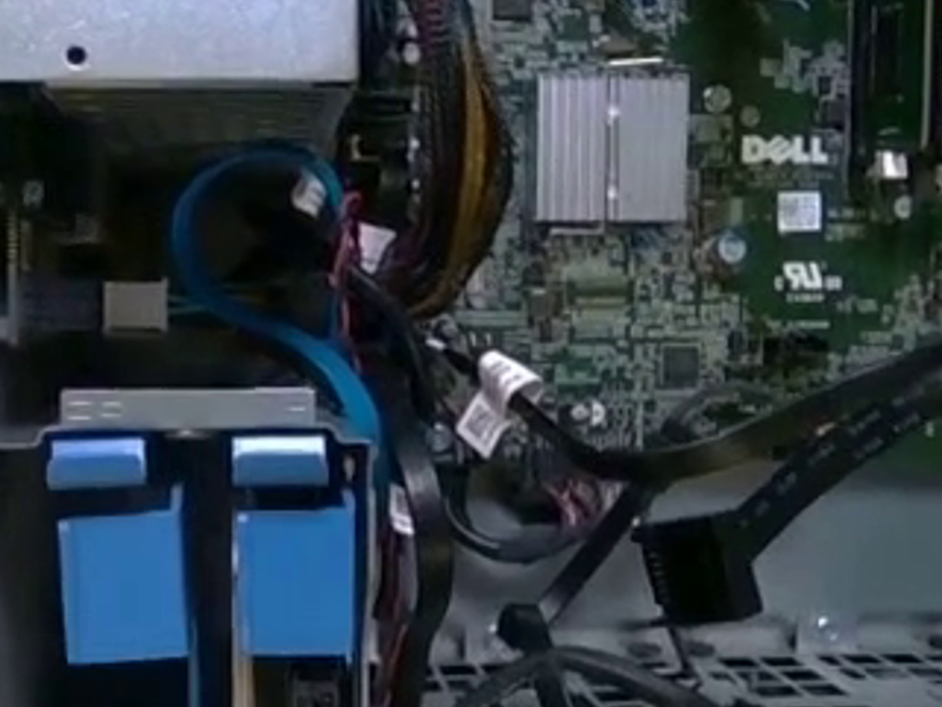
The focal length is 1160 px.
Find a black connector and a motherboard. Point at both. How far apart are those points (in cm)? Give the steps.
Black connector: pixel (696, 555), depth ~ 15.2 cm
Motherboard: pixel (867, 68), depth ~ 32.9 cm
Difference in the image plane ~ 15.9 cm
Depth difference = 32.9 - 15.2 = 17.7 cm
Total distance = sqrt(difference in the image plane**2 + depth difference**2) = sqrt(15.9**2 + 17.7**2) = 23.8 cm
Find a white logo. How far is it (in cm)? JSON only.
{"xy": [761, 151], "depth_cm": 33.7}
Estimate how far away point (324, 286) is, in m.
0.260
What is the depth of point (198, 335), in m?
0.259
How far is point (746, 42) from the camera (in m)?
0.335
